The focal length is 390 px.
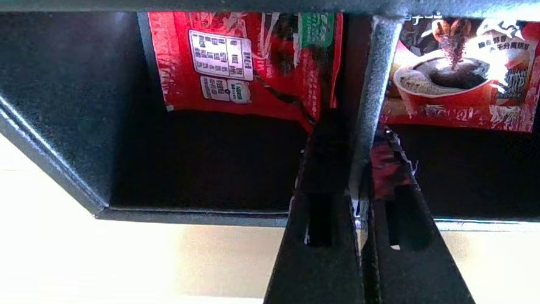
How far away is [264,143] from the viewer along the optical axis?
152 mm

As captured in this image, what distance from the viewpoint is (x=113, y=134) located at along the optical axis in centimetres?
13.9

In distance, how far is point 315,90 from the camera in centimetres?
14.0

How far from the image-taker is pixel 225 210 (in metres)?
0.135

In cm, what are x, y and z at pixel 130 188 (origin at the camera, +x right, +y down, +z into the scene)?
(-4.8, 1.3, 14.3)

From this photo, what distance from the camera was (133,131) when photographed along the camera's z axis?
0.151m

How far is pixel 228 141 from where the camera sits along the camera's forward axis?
154 millimetres

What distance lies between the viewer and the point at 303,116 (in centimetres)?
15.2

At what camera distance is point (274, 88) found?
14.9 centimetres

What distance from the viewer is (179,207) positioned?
0.138 m
